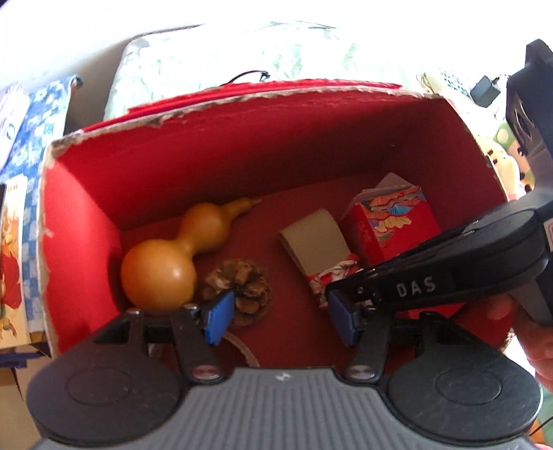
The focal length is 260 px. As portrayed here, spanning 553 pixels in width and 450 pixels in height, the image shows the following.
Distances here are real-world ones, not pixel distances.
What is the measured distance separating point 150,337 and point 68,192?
0.337ft

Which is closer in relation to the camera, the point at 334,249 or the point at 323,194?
the point at 334,249

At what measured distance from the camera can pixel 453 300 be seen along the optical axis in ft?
0.258

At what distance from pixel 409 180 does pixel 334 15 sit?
1.445ft

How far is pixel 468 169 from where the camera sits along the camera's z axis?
7.05 inches

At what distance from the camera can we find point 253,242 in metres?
0.237

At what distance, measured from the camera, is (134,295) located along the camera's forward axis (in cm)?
15.7

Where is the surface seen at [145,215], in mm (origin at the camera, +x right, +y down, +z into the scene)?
(-113, -9, 207)

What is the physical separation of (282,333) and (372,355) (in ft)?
0.509

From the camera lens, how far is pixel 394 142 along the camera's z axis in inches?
9.31

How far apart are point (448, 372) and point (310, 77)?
15.56 inches

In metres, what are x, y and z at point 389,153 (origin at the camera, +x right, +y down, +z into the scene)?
(0.120, -0.077, 0.256)

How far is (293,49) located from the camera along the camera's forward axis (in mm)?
376

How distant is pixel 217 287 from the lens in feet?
0.574

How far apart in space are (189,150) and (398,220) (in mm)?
185

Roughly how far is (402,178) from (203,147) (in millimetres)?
196

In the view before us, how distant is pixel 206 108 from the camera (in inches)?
5.06

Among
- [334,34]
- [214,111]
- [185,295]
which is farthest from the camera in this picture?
[334,34]

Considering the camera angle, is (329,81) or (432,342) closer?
(432,342)

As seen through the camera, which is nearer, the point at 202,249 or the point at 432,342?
the point at 432,342

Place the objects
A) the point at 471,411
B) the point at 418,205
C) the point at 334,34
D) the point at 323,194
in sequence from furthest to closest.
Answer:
1. the point at 334,34
2. the point at 323,194
3. the point at 418,205
4. the point at 471,411

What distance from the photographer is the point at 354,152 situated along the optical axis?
9.23 inches

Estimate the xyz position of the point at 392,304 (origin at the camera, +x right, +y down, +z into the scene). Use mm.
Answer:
(52, 36, 107)
